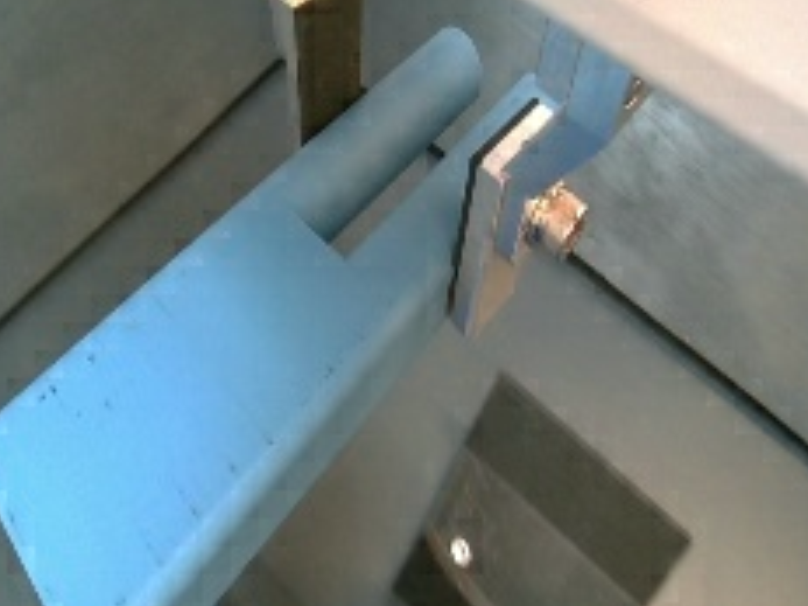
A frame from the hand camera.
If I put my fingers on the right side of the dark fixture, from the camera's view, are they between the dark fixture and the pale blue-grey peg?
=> no
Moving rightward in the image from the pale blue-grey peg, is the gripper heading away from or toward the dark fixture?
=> toward
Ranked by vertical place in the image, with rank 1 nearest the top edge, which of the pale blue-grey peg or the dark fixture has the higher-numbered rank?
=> the dark fixture
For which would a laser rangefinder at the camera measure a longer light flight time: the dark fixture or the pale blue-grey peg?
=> the dark fixture
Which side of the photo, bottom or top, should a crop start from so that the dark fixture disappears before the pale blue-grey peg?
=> bottom
